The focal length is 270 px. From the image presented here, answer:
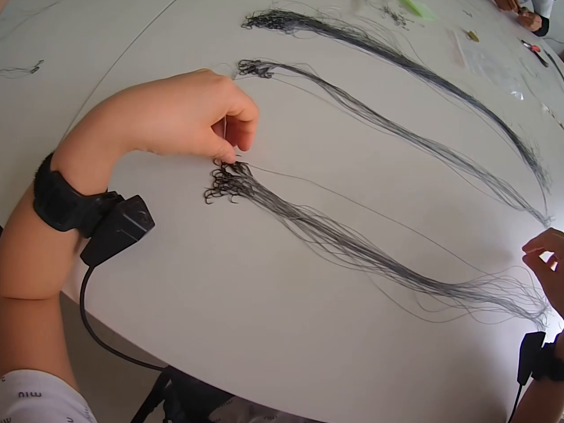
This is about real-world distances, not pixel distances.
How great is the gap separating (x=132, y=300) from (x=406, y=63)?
41.2 cm

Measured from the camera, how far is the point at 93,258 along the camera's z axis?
0.177 m

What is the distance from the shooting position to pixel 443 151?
26.9 centimetres

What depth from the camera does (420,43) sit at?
309mm

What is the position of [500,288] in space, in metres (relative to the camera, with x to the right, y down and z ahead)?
(0.269, 0.096, 0.244)

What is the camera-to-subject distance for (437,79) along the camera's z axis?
0.294 meters

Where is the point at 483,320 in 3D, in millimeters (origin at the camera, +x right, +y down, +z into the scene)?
(232, 125, 230)

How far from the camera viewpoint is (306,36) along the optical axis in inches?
11.40

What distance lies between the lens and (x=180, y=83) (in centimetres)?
15.7

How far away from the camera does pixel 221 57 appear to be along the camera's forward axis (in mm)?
267

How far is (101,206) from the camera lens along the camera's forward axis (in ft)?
0.538

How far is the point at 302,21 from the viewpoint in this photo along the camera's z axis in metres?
0.292

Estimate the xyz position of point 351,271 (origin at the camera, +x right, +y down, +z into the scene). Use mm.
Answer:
(61, 53, 231)

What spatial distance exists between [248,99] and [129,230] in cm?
13.1
